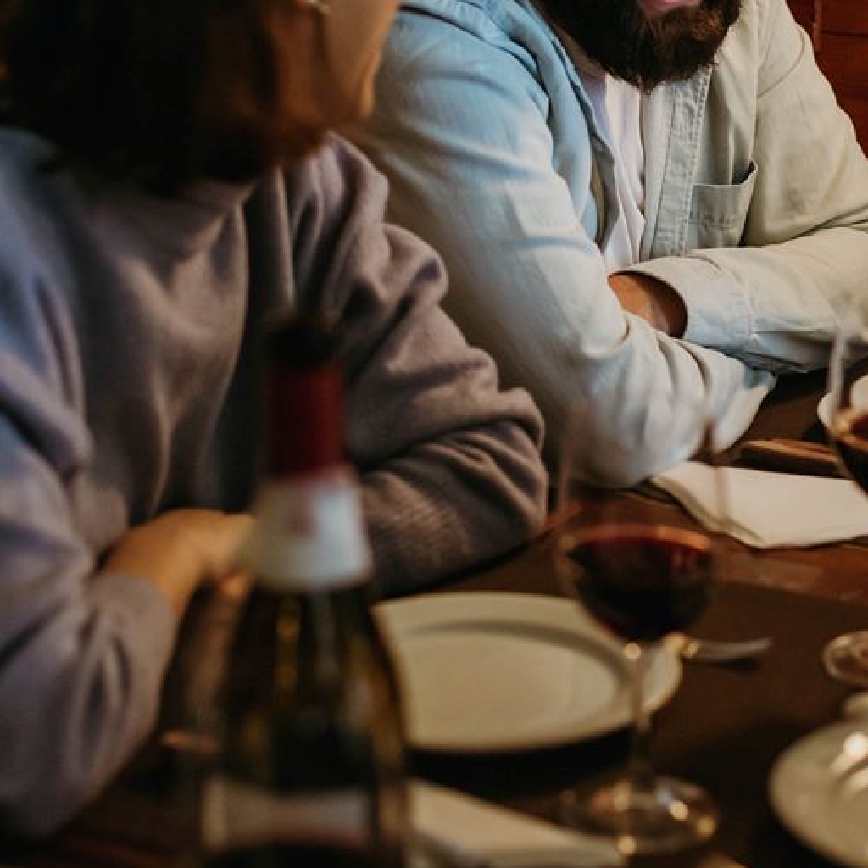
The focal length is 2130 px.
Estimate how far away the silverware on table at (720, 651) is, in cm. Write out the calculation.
Opposite edges: (678, 651), (770, 650)
Actual span ≈ 6.0 cm
Span in pixels = sqrt((770 - 678)^2 + (651 - 650)^2) = 92 px
Distance = focal length * actual span / span in pixels = 2130 * 6.0 / 92 = 138.9 cm
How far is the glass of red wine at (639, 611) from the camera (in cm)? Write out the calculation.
Opposite edges: (634, 520), (639, 855)
Actual span ≈ 19.3 cm
Span in pixels = sqrt((639 - 634)^2 + (855 - 520)^2) = 335 px
Distance = focal length * actual span / span in pixels = 2130 * 19.3 / 335 = 122.7 cm
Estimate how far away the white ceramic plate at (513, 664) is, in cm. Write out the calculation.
Opposite edges: (397, 669), (682, 669)
Actual span ≈ 18.3 cm
Span in pixels = 682 - 397 = 285 px
Distance = focal length * actual span / span in pixels = 2130 * 18.3 / 285 = 136.8 cm
